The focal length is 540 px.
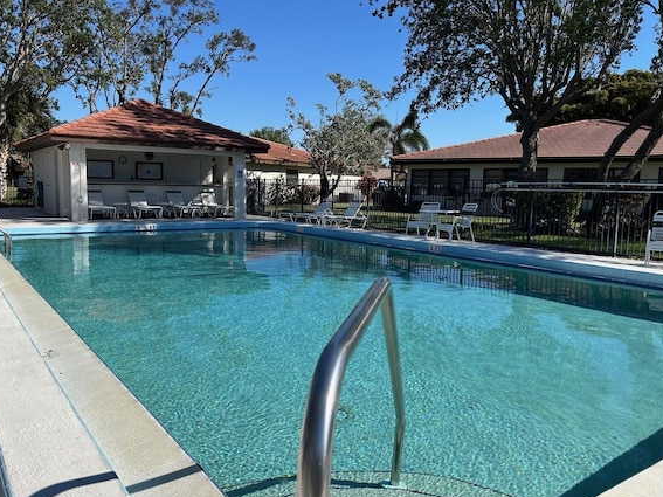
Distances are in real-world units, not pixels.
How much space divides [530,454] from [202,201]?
759 inches

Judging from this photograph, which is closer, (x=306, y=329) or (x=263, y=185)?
(x=306, y=329)

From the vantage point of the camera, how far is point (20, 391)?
332cm

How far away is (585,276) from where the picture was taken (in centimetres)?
1009

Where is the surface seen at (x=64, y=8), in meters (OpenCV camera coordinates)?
(-11.32, -10.19, 23.33)

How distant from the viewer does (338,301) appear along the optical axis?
803 centimetres

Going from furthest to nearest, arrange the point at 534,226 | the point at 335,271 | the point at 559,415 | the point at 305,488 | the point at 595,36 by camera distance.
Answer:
the point at 534,226
the point at 595,36
the point at 335,271
the point at 559,415
the point at 305,488

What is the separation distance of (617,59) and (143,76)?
27534mm

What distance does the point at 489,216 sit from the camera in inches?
830

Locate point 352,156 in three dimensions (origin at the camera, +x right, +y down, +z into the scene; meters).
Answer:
(1.01, -4.41, 25.99)

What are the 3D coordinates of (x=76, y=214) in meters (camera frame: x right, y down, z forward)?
(-8.20, -1.09, 17.66)

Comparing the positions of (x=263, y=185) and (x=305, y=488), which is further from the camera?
(x=263, y=185)

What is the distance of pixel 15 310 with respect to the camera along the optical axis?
564 centimetres

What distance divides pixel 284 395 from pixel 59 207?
1838cm

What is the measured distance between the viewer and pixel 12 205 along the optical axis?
82.3 ft

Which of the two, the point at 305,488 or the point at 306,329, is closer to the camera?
the point at 305,488

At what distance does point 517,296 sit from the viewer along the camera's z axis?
8677mm

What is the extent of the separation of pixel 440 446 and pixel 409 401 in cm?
75

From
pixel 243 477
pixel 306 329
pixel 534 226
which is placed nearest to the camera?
pixel 243 477

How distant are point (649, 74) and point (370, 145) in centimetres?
1715

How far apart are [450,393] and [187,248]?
10222 millimetres

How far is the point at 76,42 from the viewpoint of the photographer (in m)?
24.3

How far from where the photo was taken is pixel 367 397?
175 inches
